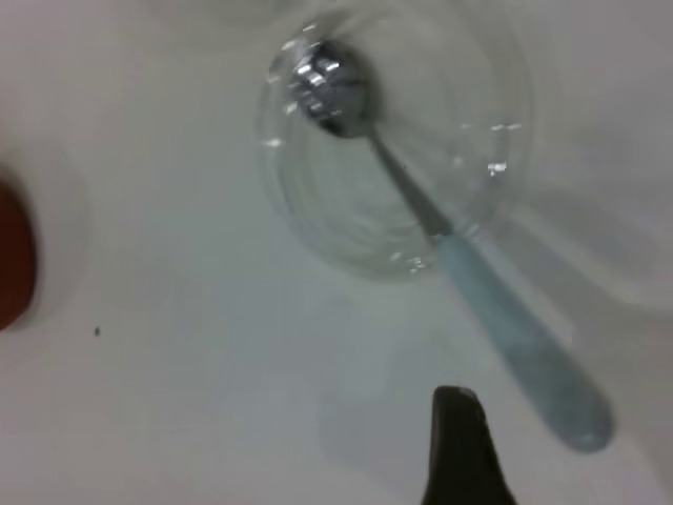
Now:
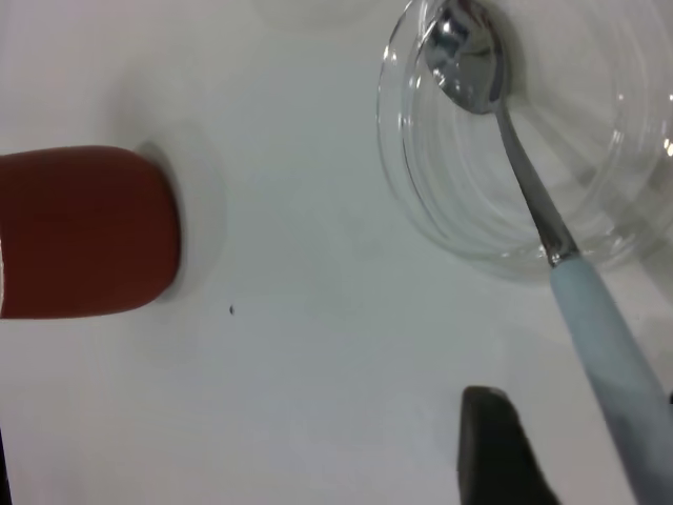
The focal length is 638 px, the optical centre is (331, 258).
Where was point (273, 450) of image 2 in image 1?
[147, 469]
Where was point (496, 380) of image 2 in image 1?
[370, 368]
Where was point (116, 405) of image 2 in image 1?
out of view
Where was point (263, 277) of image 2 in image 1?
[135, 295]
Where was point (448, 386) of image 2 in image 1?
[326, 380]
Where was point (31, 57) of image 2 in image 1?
out of view
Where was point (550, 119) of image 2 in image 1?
[408, 142]
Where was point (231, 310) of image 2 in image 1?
[96, 333]
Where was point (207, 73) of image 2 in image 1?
[70, 94]
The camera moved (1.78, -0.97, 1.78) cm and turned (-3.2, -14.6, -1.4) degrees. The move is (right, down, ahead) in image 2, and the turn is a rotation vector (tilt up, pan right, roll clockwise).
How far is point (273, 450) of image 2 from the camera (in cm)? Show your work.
Match in image 1: (147, 469)
Lens distortion: small
Without the rotation = (147, 469) rotated by (3.2, 14.6, 1.4) degrees = (312, 420)
Disparity in x = 312 − 273 = 39 px
Pixels from centre = 312 − 331 = -19 px
Depth = (focal length × move right − pixels from centre × move ahead) ÷ disparity = (638 × 1.78 − (-19) × 1.78) ÷ 39 = (1135.64 − (-33.82)) ÷ 39 = 1169.46 ÷ 39 = 30.0 cm
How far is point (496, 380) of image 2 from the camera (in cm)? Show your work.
Match in image 1: (370, 368)
Lens distortion: small
Without the rotation = (370, 368) rotated by (3.2, 14.6, 1.4) degrees = (536, 339)
Disparity in y = 339 − 380 = -41 px
Pixels from centre = 339 − 258 = 81 px
Depth = (focal length × move down − pixels from centre × move ahead) ÷ disparity = (638 × (-0.97) − 81 × 1.78) ÷ (-41) = (-618.86 − 144.18) ÷ (-41) = -763.04 ÷ (-41) = 18.6 cm
